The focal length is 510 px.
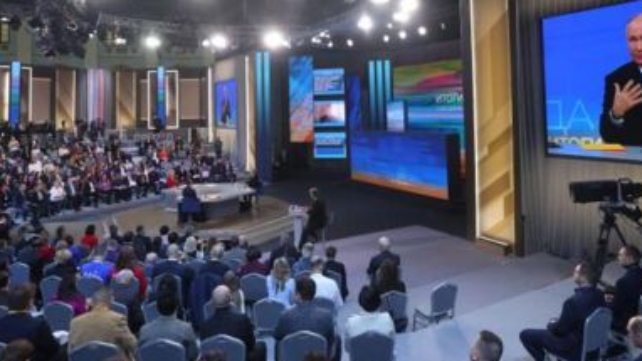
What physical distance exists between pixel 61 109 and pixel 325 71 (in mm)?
14752

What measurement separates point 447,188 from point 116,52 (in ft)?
68.7

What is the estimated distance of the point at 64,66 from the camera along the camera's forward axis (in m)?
26.4

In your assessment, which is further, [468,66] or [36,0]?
[36,0]

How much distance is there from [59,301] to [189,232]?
447 centimetres

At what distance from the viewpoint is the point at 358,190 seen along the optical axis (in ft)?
62.8

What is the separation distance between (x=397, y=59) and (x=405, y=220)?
299 inches

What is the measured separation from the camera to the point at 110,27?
17.0 meters

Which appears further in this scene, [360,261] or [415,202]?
[415,202]

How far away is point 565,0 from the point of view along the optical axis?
327 inches

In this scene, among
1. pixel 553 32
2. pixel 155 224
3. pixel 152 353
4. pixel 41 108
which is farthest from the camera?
pixel 41 108

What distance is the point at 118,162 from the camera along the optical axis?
1879 centimetres

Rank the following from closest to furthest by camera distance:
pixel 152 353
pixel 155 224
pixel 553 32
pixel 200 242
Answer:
pixel 152 353 → pixel 553 32 → pixel 200 242 → pixel 155 224

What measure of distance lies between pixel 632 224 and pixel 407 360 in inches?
194

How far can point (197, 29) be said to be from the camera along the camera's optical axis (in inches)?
736

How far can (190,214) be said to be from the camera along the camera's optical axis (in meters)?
14.7

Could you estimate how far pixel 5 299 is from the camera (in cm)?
579

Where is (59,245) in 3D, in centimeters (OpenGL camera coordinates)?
(-382, -93, -805)

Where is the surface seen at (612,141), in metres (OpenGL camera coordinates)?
(4.66, 0.61, -7.64)

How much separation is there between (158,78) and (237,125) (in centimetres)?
805

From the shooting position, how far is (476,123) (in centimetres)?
1025

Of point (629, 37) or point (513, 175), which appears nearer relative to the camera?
point (629, 37)

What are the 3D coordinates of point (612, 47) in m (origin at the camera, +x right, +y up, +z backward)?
(4.62, 2.10, -7.47)
